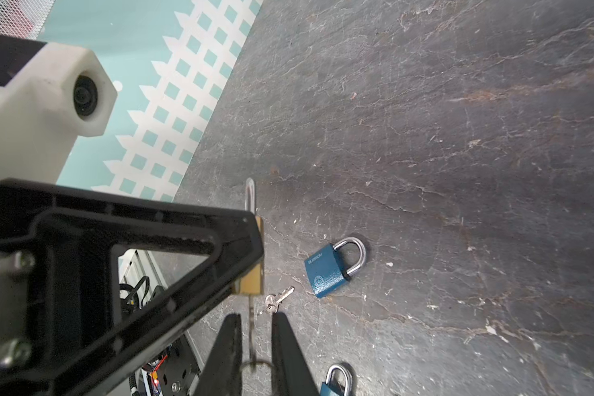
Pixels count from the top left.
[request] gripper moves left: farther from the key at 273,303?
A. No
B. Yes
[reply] B
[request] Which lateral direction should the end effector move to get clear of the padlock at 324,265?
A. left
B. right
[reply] A
